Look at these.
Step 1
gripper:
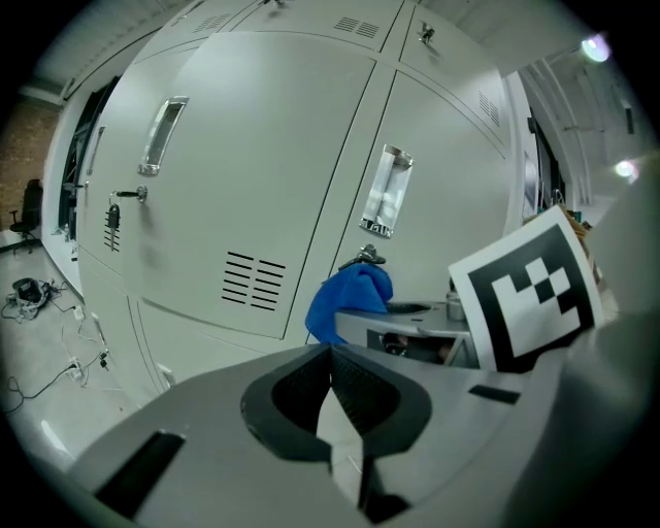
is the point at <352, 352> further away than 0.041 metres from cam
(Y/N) Y
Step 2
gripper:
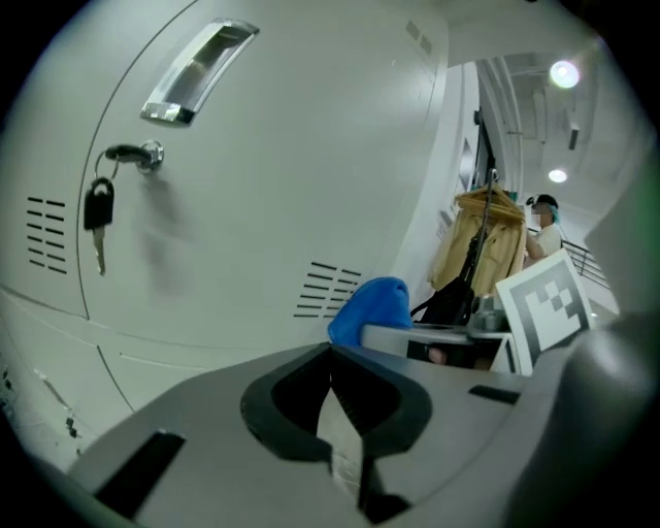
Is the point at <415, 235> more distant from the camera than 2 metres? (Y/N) N
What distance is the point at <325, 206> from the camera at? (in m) 0.127
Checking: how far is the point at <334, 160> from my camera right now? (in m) 0.116
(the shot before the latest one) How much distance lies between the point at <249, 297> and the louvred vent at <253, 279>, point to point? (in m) 0.023
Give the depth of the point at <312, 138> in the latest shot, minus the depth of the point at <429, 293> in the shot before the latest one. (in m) -0.102
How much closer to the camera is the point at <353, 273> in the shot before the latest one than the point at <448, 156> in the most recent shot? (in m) 0.755
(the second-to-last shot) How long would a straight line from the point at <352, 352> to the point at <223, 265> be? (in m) 0.159
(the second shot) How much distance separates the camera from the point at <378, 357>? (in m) 0.084
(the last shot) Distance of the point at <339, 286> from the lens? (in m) 0.164
